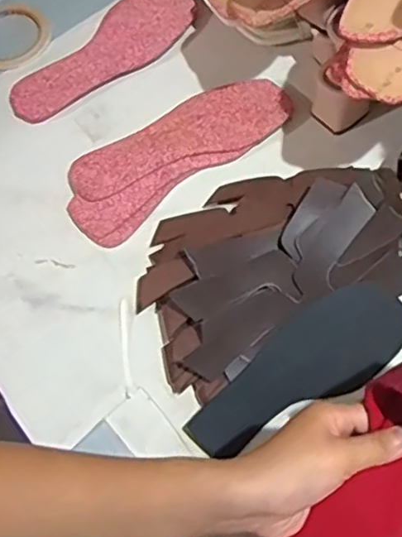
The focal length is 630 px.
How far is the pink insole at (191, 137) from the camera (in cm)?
66.2
